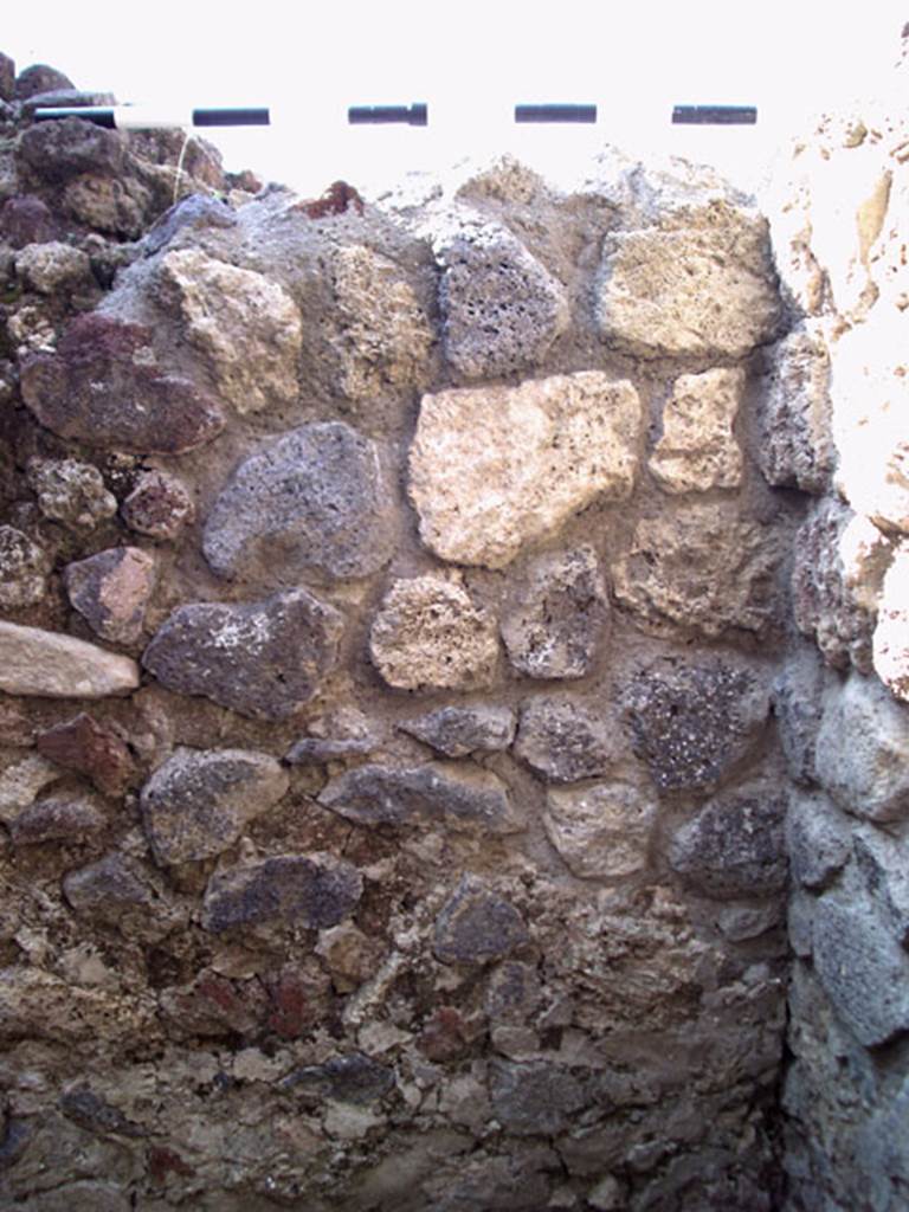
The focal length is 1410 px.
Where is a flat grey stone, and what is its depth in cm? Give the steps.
Position in the image: (249, 652)
Opposite edges: (142, 659), (336, 645)
Size in pixels = √((336 − 142)² + (659 − 645)²) = 195 px
Real size ≈ 23.8 cm
Distance from the camera = focal length × real size / size in pixels = 1410 × 23.8 / 195 = 172.1 cm
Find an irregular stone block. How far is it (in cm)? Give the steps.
Position in the image: (519, 461)
Opposite edges: (417, 507), (640, 405)
Size in pixels = √((640 − 417)² + (507 − 405)²) = 245 px
Real size ≈ 30.9 cm
Distance from the camera = focal length × real size / size in pixels = 1410 × 30.9 / 245 = 177.8 cm
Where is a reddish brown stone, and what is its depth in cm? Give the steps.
Position in the image: (116, 391)
Opposite edges: (27, 359), (220, 430)
Size in pixels = √((220 − 27)² + (430 − 359)²) = 206 px
Real size ≈ 25.0 cm
Distance from the camera = focal length × real size / size in pixels = 1410 × 25.0 / 206 = 171.1 cm
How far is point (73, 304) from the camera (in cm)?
175.1
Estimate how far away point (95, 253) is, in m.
1.788
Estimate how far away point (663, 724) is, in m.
1.800
